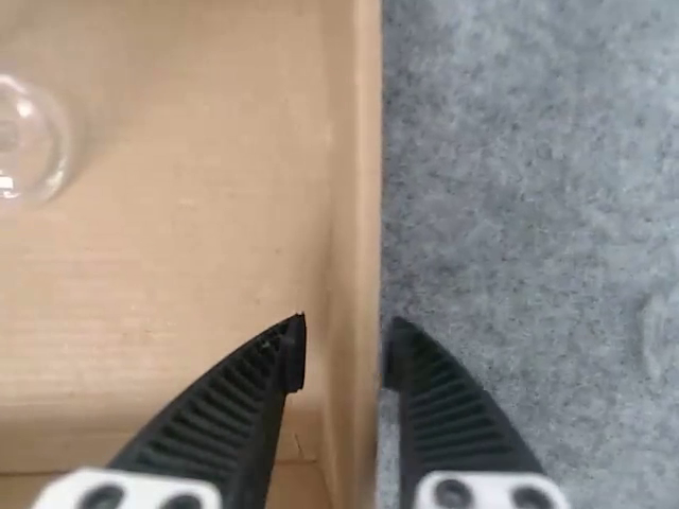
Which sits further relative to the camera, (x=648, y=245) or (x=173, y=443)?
(x=648, y=245)

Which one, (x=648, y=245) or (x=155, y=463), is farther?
(x=648, y=245)

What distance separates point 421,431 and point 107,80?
0.407 ft

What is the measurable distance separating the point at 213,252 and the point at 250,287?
1.5 centimetres

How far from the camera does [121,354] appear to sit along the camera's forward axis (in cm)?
13.9

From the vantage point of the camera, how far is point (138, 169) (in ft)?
0.457

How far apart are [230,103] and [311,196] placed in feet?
0.117

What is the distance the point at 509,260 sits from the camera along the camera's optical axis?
164 millimetres

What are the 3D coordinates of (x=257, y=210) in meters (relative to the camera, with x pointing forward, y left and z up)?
(0.143, 0.028, 0.013)

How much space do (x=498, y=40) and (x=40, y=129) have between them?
0.474 ft

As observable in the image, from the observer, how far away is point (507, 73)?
163mm

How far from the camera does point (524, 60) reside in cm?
16.4

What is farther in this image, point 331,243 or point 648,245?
point 648,245

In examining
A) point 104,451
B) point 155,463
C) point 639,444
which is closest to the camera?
point 155,463

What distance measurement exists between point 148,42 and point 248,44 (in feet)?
0.091

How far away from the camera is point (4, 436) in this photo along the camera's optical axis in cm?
13.6

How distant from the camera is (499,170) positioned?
0.534 feet

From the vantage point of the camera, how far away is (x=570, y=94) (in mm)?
165

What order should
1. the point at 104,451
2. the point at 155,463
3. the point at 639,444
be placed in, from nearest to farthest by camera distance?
the point at 155,463, the point at 104,451, the point at 639,444

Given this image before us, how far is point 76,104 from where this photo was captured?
134 mm

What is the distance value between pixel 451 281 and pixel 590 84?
0.084m

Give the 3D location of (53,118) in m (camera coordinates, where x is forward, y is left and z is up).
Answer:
(0.133, 0.082, 0.038)

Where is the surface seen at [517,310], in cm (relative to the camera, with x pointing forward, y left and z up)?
(16.4, -5.7, -1.9)
